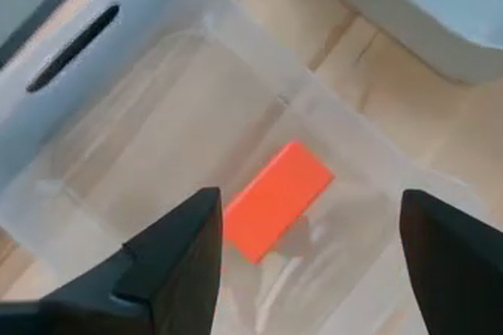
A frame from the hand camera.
the red-orange rectangular block seen at (262, 213) real-world length (cm)	5.9
the red-orange rectangular block seen at (262, 213) breadth (cm)	2.9
the red-orange rectangular block seen at (262, 213) observed depth (cm)	24.3
